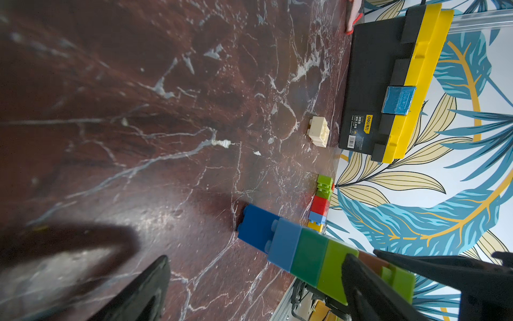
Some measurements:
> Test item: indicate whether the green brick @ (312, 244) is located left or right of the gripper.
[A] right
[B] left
A
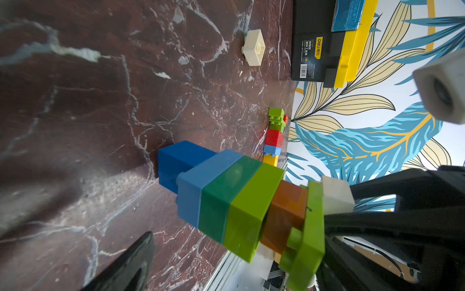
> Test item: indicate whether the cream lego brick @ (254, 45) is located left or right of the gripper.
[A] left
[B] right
B
